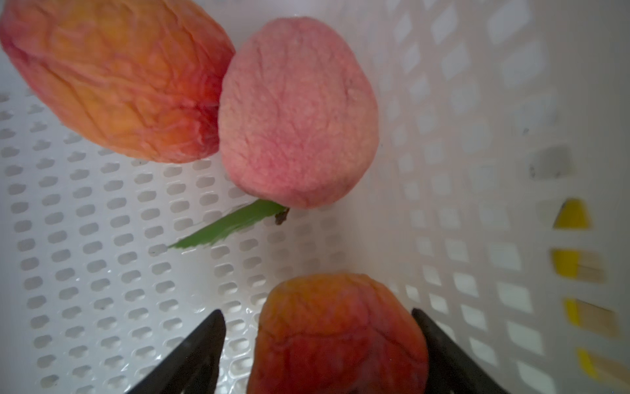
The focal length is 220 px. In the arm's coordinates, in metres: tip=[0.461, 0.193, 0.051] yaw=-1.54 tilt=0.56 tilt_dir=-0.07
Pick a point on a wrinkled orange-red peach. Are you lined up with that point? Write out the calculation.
Wrinkled orange-red peach: pixel (337, 337)
Spot straight below the gripper: (317, 320)
Gap right in the image ≈ 0.004 m
Gap up in the image ≈ 0.007 m, after correcting for the viewing angle (in raw pixels, the point is below the landing spot)
Image right, in the arm's axes = (cos(yaw), sin(yaw)) = (cos(-1.54), sin(-1.54)) = (0.031, -1.000)
Image up, in the arm's axes = (-sin(yaw), cos(yaw)) = (1.000, 0.031)
Move = gap right × image right + gap up × image up = 0.004 × (0.031, -1.000) + 0.007 × (1.000, 0.031) = (0.007, -0.004) m
Target = tip + move = (0.461, 0.193) + (0.007, -0.004) = (0.468, 0.189) m
Length of the move = √(0.007² + (-0.004)²) = 0.008 m
Lined up (within 0.02 m)? 0.008 < 0.02, so yes
